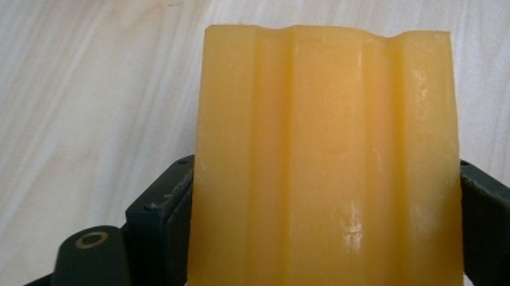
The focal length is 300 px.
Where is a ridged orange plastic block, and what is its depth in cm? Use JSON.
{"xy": [326, 239], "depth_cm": 7.2}
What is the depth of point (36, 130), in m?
0.141
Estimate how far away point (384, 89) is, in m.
0.079
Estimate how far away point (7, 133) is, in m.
0.141
